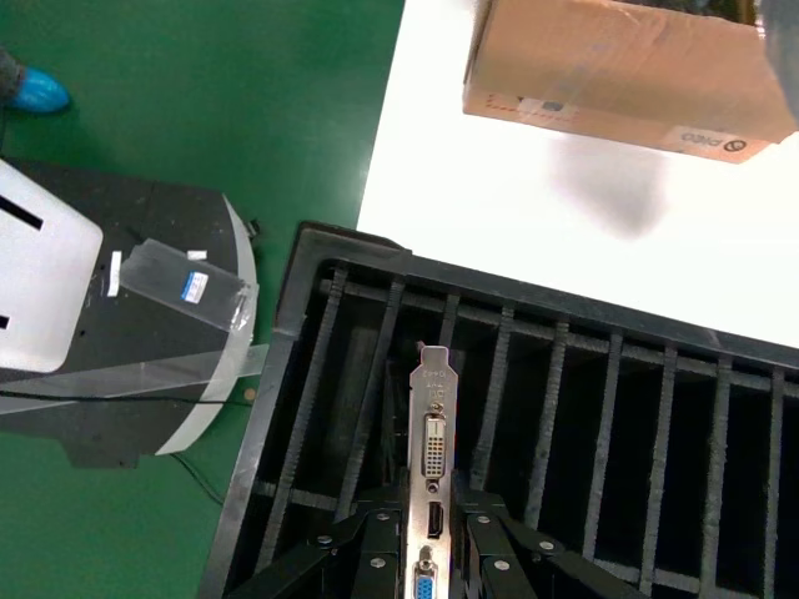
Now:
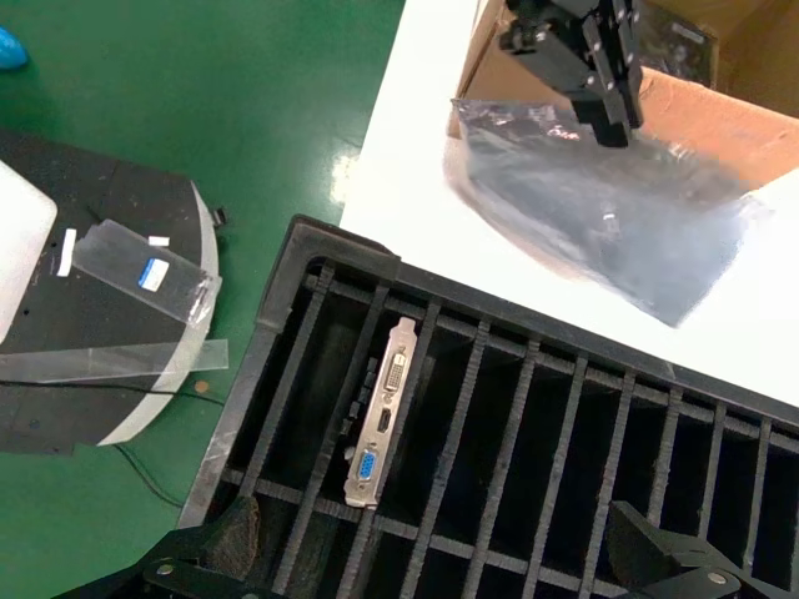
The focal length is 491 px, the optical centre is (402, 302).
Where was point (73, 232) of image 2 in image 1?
[118, 254]
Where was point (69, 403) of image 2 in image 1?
[127, 416]
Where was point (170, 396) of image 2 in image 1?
[220, 404]
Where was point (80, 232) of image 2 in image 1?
[125, 253]
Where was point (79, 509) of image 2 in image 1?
[145, 519]
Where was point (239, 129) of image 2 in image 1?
[265, 142]
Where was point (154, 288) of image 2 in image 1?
[196, 301]
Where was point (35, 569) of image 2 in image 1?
[111, 577]
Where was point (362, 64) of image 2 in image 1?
[379, 65]
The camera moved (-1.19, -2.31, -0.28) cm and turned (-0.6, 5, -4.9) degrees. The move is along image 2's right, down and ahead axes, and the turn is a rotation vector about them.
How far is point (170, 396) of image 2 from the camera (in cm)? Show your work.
Match in image 1: (220, 404)
Lens distortion: small
Without the rotation = (220, 404) rotated by (0.6, -5, 4.9) degrees = (162, 384)
Shift in y = 384 − 396 = -12 px
Pixels from centre = 384 − 302 = 82 px
Depth = (focal length × move down − pixels from centre × move ahead) ÷ shift = (491 × (-2.31) − 82 × (-0.28)) ÷ (-12) = (-1134.21 − (-22.96)) ÷ (-12) = -1111.25 ÷ (-12) = 92.6 cm
